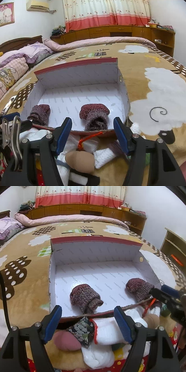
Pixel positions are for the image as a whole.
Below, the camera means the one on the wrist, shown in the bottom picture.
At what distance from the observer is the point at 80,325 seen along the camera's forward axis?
121 millimetres

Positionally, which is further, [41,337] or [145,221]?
[145,221]

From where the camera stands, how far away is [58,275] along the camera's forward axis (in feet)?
0.715

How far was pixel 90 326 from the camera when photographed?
0.403 ft

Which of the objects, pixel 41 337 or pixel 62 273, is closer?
pixel 41 337

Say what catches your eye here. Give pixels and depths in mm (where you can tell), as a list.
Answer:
- white-lined cardboard box (95, 239): 206 mm
- black cable (2, 283)

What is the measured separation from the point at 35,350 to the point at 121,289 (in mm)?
219

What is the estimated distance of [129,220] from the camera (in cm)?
174.3

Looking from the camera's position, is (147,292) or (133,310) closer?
(133,310)

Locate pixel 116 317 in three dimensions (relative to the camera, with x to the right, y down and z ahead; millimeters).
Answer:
(29, 47, 97)

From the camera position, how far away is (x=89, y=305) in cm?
13.0

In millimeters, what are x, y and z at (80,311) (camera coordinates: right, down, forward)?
(-26, 66, 171)

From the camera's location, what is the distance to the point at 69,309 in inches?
6.73

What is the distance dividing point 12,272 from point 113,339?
36.5 centimetres

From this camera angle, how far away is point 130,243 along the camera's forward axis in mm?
235

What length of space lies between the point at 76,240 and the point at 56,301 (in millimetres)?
149

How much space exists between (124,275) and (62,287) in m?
0.179

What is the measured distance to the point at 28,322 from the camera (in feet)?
0.445
